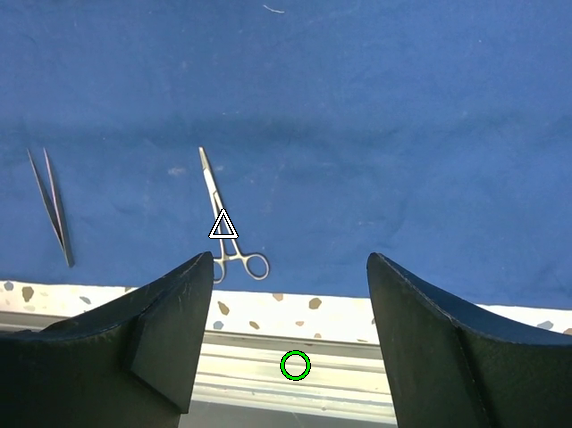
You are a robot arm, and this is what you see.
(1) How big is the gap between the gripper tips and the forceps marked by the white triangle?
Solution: 20.6 cm
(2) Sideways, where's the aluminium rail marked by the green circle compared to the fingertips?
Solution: 0.4 cm right
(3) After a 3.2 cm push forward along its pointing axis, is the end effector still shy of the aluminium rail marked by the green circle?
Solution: Yes
